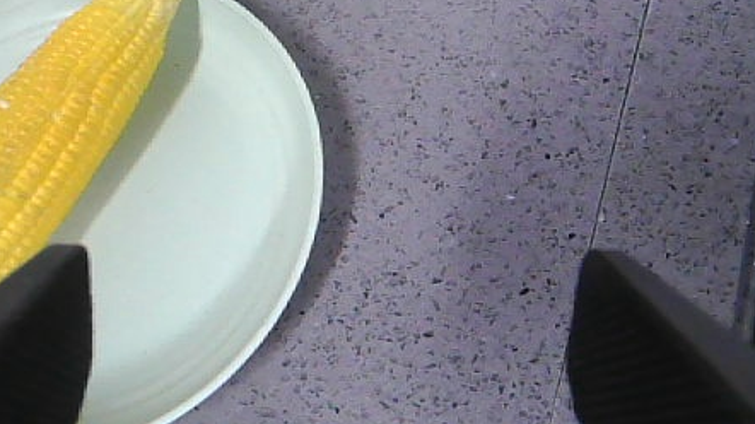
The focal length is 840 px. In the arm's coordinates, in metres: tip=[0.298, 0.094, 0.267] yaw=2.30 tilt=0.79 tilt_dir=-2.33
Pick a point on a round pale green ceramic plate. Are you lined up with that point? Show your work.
Round pale green ceramic plate: pixel (195, 219)
Spot straight below the gripper: (368, 409)
Gap right in the image ≈ -0.067 m
Gap up in the image ≈ 0.069 m
Image right, in the arm's axes = (cos(yaw), sin(yaw)) = (cos(2.30), sin(2.30)) = (-0.666, 0.746)
Image up, in the arm's axes = (-sin(yaw), cos(yaw)) = (-0.746, -0.666)
Move = gap right · image right + gap up · image up = -0.067 · (-0.666, 0.746) + 0.069 · (-0.746, -0.666) = (-0.007, -0.096) m
New position = tip + move = (0.298, 0.094) + (-0.007, -0.096) = (0.291, -0.002) m
Distance to move = √((-0.007)² + (-0.096)²) = 0.096 m
Lined up (within 0.02 m)? 0.096 ≥ 0.02, so no
